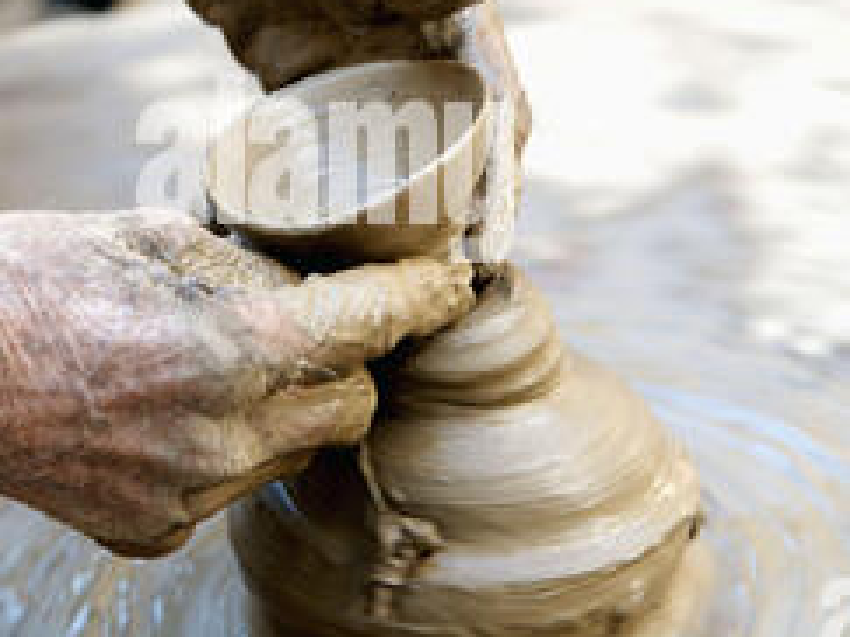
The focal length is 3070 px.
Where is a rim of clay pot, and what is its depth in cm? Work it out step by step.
Pixel: (365, 208)
Opposite edges: (208, 190), (487, 131)
Size in pixels = √((487 − 208)² + (190 − 131)²) = 285 px
Actual size ≈ 8.0 cm
Distance = focal length × actual size ÷ size in pixels = 3070 × 8.0 ÷ 285 = 86.2 cm
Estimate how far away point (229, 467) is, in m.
0.828
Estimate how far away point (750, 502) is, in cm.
95.4
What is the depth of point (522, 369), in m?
0.897
